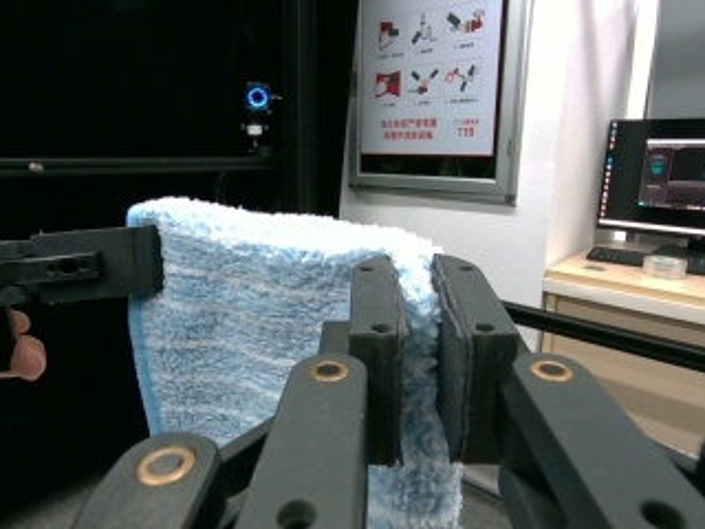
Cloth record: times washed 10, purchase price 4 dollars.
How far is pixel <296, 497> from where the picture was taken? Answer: About 47 mm.
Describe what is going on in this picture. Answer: A dark gripper in the foreground holds one side of a fluffy light blue cloth, while another dark clamp holds it on the left, with fingertips visible nearby. Behind it are a dark area with a glowing blue ring, a framed poster on a white wall, and a desk with a monitor and keyboard.
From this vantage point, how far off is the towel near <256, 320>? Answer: About 154 mm.
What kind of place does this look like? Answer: An indoor lab or office
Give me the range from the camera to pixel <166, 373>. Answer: About 179 mm.
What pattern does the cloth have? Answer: Faint lighter stripes
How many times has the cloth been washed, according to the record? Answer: 10 times
